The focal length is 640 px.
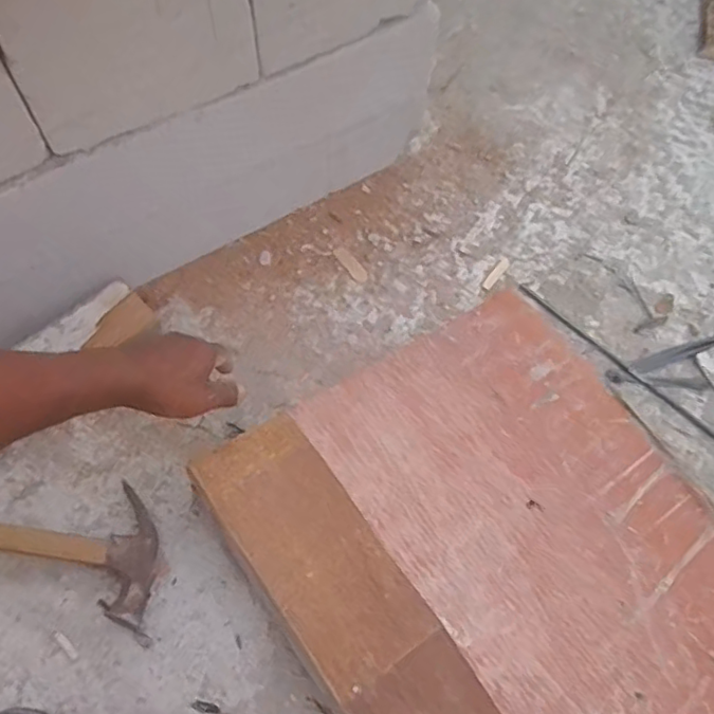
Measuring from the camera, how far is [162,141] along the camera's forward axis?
0.601 metres

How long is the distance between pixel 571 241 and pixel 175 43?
1.605 ft

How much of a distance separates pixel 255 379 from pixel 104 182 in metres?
0.243

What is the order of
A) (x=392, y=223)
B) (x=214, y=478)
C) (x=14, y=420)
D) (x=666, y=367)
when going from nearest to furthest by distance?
(x=14, y=420), (x=214, y=478), (x=666, y=367), (x=392, y=223)

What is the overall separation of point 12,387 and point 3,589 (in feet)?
0.934

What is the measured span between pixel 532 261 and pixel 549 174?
13.7 centimetres

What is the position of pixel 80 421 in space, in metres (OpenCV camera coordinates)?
(-0.286, 0.067, 0.658)

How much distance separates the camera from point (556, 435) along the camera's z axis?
2.060 ft

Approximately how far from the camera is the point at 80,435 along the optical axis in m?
0.654

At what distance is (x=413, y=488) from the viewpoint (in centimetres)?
57.9

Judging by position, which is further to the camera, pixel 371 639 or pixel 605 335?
pixel 605 335

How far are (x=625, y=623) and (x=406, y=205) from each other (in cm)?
51.0

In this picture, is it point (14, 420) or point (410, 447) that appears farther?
point (410, 447)

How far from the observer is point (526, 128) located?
856 millimetres

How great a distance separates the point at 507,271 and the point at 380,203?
176mm

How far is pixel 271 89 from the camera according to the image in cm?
62.8

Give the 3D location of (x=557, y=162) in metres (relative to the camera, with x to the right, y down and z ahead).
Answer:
(0.255, -0.247, 0.833)

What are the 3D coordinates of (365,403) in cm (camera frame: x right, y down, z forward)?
(0.8, 4.5, 61.7)

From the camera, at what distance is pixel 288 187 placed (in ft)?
2.457

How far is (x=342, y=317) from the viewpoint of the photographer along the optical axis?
0.725 metres

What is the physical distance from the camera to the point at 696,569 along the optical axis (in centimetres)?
57.6

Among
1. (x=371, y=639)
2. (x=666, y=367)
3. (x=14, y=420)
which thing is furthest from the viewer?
(x=666, y=367)

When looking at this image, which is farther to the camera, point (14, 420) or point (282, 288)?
point (282, 288)
